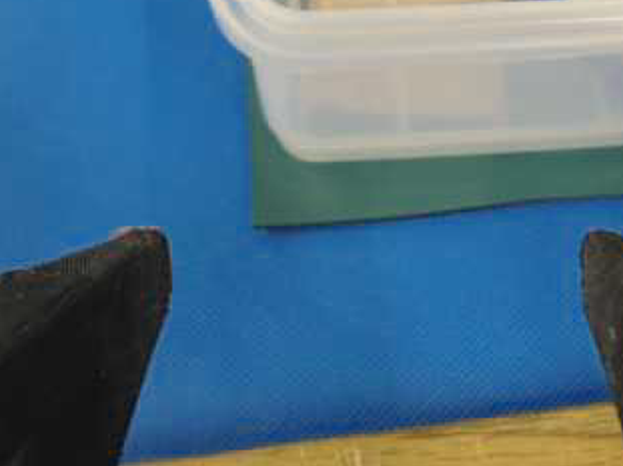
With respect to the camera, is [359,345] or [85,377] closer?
[85,377]

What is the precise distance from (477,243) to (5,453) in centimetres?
21.3

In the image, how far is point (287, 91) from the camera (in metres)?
0.277

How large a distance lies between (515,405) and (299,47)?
0.103 metres

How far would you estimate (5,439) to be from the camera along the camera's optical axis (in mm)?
112

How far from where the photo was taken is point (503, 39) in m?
0.248

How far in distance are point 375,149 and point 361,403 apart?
6.1 centimetres

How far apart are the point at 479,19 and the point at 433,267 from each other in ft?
0.272

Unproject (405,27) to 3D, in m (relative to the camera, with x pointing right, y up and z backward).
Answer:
(0.018, 0.039, -0.246)

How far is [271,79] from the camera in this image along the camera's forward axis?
0.272 meters

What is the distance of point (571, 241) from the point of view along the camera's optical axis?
31.4 cm

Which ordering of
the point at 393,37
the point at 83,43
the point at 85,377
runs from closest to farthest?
the point at 85,377
the point at 393,37
the point at 83,43

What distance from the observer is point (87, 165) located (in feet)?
1.072

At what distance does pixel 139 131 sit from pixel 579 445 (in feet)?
0.441

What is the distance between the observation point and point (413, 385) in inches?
11.87

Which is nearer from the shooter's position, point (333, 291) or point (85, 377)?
point (85, 377)

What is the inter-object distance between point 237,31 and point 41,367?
5.50 inches

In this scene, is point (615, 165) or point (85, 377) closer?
point (85, 377)

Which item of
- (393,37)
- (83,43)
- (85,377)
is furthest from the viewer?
(83,43)

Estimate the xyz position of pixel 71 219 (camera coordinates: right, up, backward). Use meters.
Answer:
(-0.058, 0.003, -0.322)

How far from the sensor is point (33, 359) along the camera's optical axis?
11.7cm

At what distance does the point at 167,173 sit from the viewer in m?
0.325

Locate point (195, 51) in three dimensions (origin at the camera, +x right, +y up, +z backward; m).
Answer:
(-0.030, 0.047, -0.337)
